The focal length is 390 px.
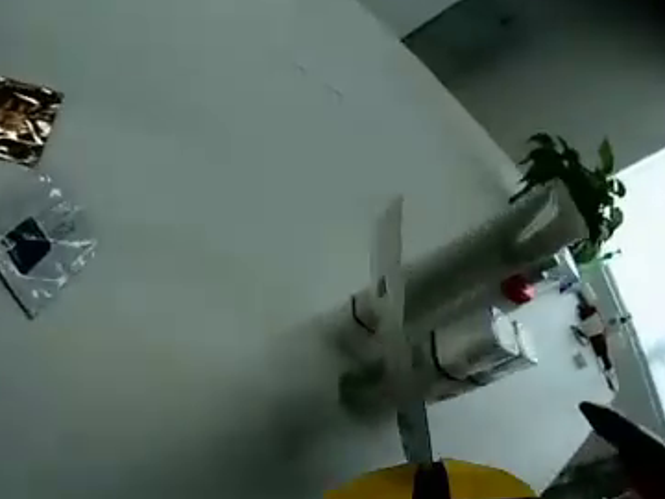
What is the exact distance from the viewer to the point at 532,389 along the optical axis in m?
0.53

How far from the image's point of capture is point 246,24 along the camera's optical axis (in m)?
0.41

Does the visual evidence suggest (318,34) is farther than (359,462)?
Yes

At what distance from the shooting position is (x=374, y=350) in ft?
0.88

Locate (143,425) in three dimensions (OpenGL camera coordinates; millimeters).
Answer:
(-95, -79, -157)

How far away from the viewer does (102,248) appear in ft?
0.61

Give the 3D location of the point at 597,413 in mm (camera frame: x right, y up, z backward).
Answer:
(214, -135, -246)

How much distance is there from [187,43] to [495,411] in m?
0.52

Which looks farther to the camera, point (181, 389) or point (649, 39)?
point (649, 39)

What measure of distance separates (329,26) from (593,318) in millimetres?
1172

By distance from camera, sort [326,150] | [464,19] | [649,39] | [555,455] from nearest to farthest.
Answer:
[326,150] → [555,455] → [649,39] → [464,19]

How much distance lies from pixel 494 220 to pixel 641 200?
250.8 centimetres

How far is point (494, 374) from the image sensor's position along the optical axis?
0.22 metres

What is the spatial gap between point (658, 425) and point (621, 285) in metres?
0.92

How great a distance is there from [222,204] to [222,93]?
12.4 centimetres

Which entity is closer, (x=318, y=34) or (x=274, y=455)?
(x=274, y=455)

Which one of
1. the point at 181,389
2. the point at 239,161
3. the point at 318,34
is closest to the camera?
the point at 181,389

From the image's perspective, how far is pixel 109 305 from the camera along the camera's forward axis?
0.18m

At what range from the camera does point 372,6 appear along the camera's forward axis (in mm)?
2520

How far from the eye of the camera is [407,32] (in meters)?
2.75

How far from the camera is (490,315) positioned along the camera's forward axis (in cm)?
19.9

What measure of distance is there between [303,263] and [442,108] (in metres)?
0.87

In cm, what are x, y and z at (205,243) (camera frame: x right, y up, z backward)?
(-8.2, 0.5, -24.2)
